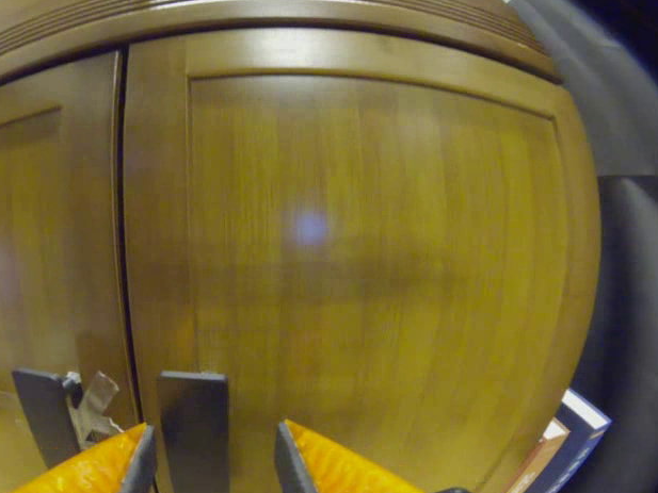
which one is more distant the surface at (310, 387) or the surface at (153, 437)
The surface at (310, 387).
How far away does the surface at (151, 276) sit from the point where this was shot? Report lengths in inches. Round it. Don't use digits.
Six inches.
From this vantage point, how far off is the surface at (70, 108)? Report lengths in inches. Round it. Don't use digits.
Five inches.
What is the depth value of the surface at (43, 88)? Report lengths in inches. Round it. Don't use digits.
Five inches.
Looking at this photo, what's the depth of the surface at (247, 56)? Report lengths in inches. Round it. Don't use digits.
Six inches.
